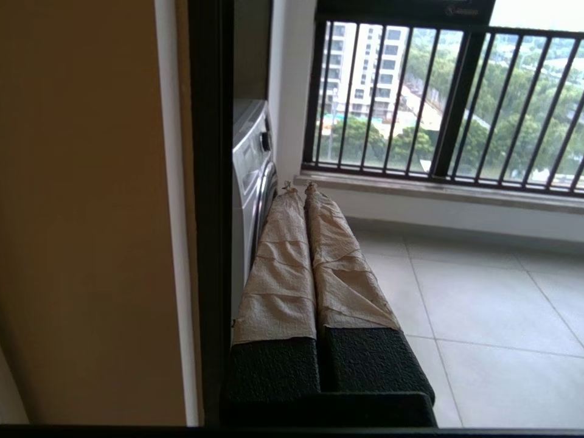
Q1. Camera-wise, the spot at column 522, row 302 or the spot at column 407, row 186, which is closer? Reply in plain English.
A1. Looks like the spot at column 522, row 302.

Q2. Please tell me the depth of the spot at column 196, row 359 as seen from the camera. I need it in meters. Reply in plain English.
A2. Its depth is about 0.58 metres.

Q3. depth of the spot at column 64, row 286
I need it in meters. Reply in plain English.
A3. It's roughly 0.40 metres from the lens.

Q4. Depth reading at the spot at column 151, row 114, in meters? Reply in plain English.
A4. 0.34 metres or so.

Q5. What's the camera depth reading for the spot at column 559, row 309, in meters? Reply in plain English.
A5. The spot at column 559, row 309 sits about 1.84 metres away.

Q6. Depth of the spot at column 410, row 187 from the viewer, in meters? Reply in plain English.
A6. The camera is 2.30 metres from the spot at column 410, row 187.

